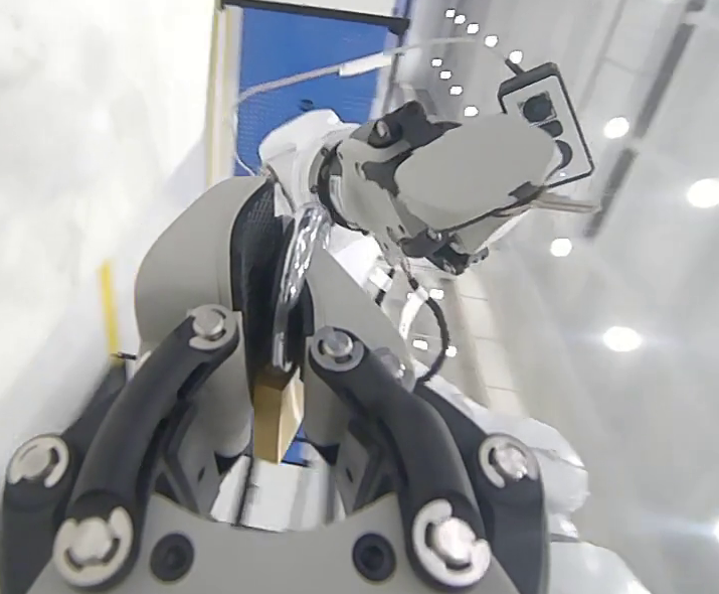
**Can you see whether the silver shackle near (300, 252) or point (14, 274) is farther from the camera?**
Point (14, 274)

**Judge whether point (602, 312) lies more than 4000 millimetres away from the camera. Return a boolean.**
True

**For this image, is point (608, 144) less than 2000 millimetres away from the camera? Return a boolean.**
False

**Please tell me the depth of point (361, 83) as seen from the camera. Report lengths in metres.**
2.827 metres

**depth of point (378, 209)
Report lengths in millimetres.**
258 millimetres

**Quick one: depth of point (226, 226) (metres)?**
0.109 metres

